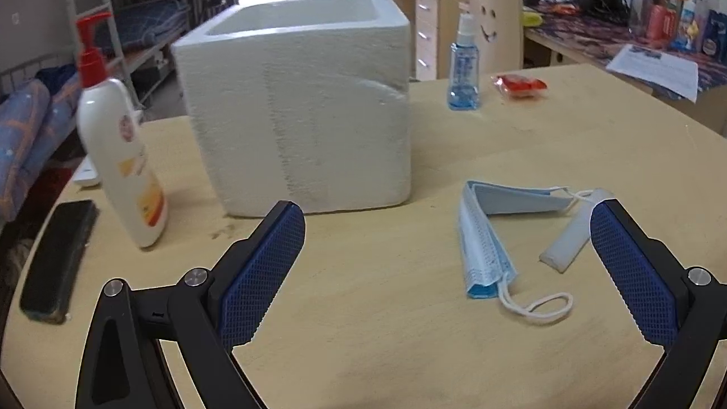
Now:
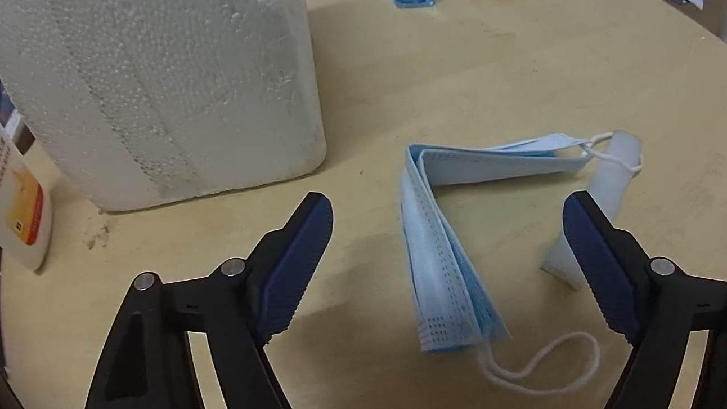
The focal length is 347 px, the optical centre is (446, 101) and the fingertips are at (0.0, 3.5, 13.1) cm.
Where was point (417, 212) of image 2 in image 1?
[468, 217]
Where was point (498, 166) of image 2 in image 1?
[519, 199]
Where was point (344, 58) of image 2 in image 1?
[418, 140]
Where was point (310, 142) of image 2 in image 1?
[403, 182]
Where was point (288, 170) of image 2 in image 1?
[385, 200]
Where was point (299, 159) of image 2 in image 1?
[394, 192]
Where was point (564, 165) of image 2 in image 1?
[558, 203]
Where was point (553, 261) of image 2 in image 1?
[547, 255]
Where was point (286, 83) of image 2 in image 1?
[399, 143]
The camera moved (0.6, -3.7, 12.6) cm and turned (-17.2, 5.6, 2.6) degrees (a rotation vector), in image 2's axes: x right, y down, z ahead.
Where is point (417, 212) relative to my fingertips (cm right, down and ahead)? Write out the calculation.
Same point in image 1: (468, 217)
Lens distortion: small
Without the rotation = (468, 217) rotated by (17.2, -5.6, -2.6) degrees = (436, 108)
Disparity in y = 108 - 212 = -104 px
Pixels from centre = 108 - 101 = 7 px
Depth = (focal length × move down - pixels from centre × move ahead) / disparity = (347 × (-3.7) - 7 × 12.6) / (-104) = (-1283.9 - 88.2) / (-104) = -1372.1 / (-104) = 13.2 cm
Right of the camera ≈ -1.1 cm
Down from the camera ≈ 4.4 cm
From the fingertips = (right, down, depth) - fingertips = (-1.1, 4.4, 13.2) - (0.0, 3.5, 13.1) = (-1.1, 0.9, 0.1) cm
Between the fingers? yes
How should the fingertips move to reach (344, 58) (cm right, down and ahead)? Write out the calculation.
Same point in image 1: (418, 140)
Lens distortion: too large to triangulate
Estimated depth ≈ 26.1 cm
Right of the camera ≈ -8.0 cm
Down from the camera ≈ -3.3 cm
From the fingertips = (right, down, depth) - fingertips = (-8.0, -3.3, 26.1) - (0.0, 3.5, 13.1) = (-8.0, -6.8, 13.0) cm
Between the fingers? no
